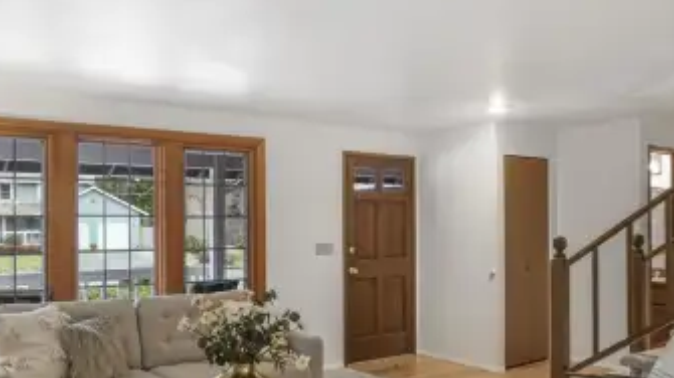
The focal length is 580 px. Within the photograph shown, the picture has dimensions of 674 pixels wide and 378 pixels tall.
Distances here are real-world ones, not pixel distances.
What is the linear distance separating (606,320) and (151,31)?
199 inches

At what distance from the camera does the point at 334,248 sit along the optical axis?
18.4 feet

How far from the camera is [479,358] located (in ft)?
18.9

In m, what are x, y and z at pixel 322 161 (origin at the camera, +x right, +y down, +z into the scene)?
(-0.17, -0.24, 5.60)

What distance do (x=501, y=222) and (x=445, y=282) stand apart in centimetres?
85

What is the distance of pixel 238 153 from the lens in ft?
16.7

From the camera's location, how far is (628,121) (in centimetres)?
599

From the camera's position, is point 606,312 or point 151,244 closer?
point 151,244

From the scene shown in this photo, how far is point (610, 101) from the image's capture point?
522 centimetres

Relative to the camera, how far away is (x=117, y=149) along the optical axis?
4400 millimetres

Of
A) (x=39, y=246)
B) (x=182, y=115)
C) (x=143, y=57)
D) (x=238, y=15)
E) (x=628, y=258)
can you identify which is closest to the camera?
(x=238, y=15)

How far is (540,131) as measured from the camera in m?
6.27

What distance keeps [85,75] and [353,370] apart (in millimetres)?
3527

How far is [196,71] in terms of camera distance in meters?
3.65

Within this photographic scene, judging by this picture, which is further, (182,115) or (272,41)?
(182,115)

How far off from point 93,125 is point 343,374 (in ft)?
10.0

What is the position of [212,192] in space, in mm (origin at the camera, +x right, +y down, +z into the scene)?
(-1084, 25, 4940)

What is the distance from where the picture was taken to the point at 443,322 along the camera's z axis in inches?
241

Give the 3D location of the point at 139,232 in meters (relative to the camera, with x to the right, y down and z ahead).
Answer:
(-1.58, 0.34, 4.45)

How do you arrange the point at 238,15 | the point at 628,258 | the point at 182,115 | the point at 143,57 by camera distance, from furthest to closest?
the point at 628,258 → the point at 182,115 → the point at 143,57 → the point at 238,15

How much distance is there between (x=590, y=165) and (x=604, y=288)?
117cm

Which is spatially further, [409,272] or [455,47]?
[409,272]

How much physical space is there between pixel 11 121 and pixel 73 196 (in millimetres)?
678
